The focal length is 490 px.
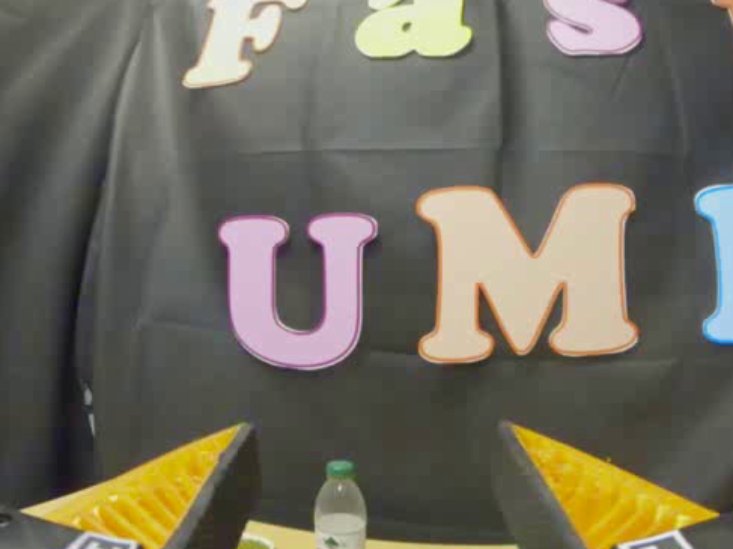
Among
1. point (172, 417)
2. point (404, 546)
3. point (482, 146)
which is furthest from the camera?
point (172, 417)

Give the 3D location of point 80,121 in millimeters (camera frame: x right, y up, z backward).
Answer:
(-639, 372, -908)

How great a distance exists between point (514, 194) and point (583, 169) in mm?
128

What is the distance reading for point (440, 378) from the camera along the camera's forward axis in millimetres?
769

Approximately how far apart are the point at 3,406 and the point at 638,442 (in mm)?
1137

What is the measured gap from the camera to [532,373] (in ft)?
2.404

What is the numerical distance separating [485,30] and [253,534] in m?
1.057

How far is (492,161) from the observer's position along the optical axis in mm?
769

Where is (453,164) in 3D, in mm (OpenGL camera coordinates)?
(143, 207, -786)

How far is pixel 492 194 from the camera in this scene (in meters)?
0.766

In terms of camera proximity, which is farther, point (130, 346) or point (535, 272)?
point (130, 346)

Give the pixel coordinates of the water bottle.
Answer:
(339, 528)

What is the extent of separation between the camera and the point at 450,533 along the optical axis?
0.739 m

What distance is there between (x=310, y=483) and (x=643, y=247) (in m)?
0.730

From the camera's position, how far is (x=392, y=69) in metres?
0.829

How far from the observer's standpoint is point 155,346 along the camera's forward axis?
89.5 centimetres

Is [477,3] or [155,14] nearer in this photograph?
[477,3]

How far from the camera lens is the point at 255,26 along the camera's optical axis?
0.918 m
